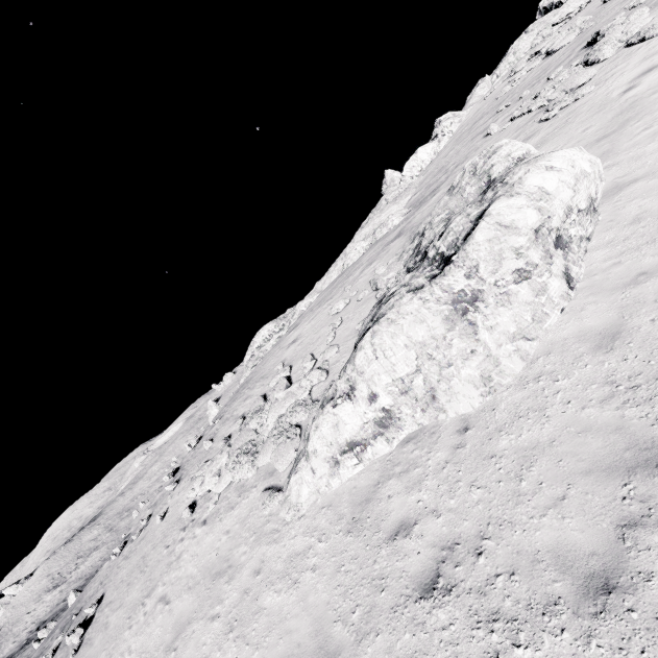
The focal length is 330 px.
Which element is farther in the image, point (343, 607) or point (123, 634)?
point (123, 634)

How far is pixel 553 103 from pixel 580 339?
51.1ft

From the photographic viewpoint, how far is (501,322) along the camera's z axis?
7235 mm

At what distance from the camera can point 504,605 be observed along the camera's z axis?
168 inches

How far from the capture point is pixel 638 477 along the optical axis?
4.35 m

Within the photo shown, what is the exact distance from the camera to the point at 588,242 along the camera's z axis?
8401 mm

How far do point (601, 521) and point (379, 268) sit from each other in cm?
1314

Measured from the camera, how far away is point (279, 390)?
1340 centimetres

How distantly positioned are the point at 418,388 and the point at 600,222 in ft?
21.6

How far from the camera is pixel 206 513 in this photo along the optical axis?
1129 centimetres

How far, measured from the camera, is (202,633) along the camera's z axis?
298 inches

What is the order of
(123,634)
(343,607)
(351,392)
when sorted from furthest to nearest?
(123,634), (351,392), (343,607)

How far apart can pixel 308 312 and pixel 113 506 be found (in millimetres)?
81139

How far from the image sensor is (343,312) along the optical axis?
15.9 m

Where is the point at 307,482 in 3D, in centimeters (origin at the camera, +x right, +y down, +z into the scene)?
(-56, 387, 841)

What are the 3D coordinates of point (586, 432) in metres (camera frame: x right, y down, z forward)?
(4.03, 1.62, 5.21)

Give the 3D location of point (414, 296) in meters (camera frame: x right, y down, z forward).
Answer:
(2.14, -0.81, 8.36)

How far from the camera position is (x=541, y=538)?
4.54 metres

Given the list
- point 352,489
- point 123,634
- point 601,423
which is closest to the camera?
point 601,423

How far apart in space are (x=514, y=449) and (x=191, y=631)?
8.49m

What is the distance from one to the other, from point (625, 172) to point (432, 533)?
1110 cm

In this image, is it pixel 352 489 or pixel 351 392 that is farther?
pixel 351 392

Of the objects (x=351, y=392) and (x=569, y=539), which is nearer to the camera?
(x=569, y=539)
